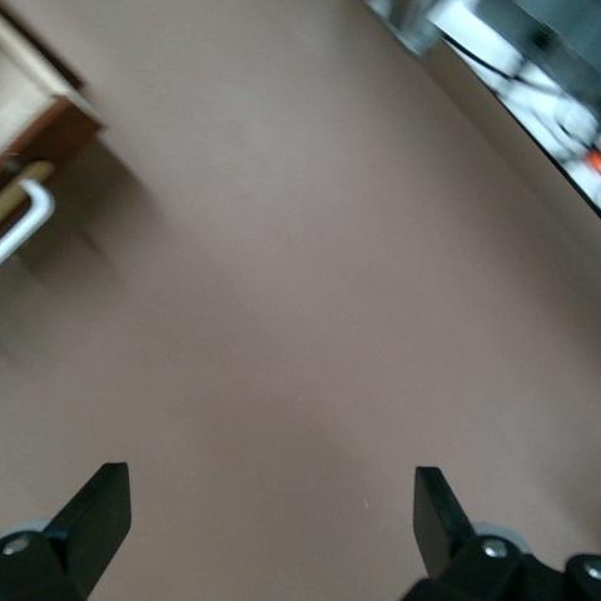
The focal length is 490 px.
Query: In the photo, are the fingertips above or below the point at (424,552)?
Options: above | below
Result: above
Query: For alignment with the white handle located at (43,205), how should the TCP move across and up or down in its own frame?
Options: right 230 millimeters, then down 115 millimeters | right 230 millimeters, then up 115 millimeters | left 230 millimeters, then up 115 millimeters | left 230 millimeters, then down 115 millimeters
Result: left 230 millimeters, then up 115 millimeters
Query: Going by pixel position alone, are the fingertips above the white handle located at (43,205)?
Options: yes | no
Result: no
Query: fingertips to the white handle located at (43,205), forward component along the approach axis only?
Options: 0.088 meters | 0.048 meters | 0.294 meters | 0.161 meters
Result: 0.294 meters
